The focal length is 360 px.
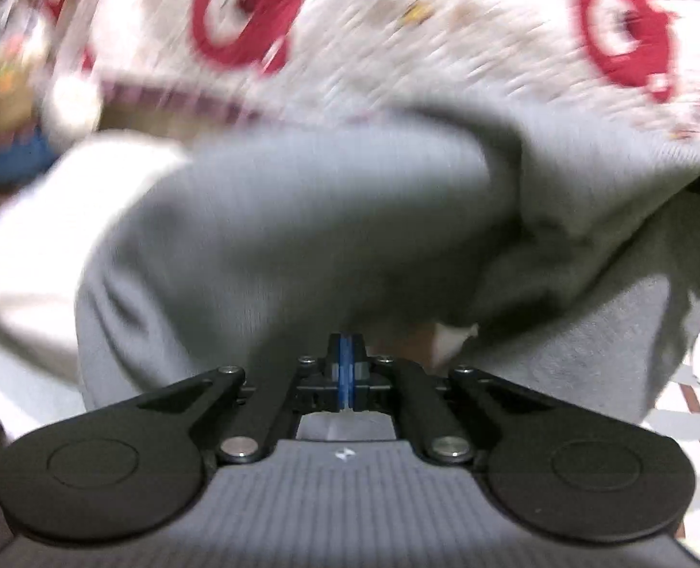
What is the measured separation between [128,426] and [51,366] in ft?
0.866

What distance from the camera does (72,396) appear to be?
0.215 m

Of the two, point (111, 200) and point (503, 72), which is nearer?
point (111, 200)

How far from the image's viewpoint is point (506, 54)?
36.5 centimetres

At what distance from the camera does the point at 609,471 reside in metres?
0.046

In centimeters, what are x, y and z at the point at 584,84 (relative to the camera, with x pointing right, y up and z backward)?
(32.5, 26.7, -36.0)

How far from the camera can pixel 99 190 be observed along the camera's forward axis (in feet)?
0.852

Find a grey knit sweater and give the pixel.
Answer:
(315, 230)

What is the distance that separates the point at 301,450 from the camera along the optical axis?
0.062 meters

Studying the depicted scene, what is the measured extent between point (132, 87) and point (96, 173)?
1.076 ft

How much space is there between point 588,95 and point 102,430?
571 millimetres

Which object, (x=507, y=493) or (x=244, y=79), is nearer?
(x=507, y=493)

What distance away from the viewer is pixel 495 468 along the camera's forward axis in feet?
0.178

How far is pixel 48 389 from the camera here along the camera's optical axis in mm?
209

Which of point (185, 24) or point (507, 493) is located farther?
point (185, 24)

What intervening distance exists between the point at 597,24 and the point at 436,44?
0.792 ft

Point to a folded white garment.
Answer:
[50,221]

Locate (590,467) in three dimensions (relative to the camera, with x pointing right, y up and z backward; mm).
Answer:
(44, -34, -49)

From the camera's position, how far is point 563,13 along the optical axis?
0.307 meters
